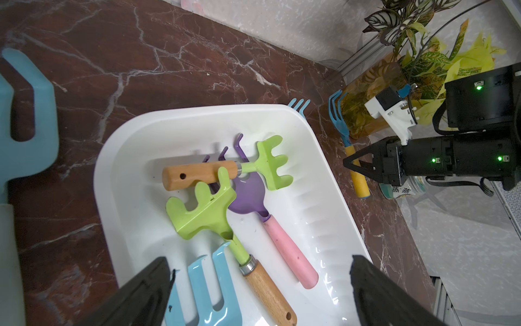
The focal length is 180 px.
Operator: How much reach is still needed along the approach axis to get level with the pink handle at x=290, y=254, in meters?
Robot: ~0.098 m.
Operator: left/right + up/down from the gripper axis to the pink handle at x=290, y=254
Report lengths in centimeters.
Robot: 4.0 cm to the right; 11.9 cm down.
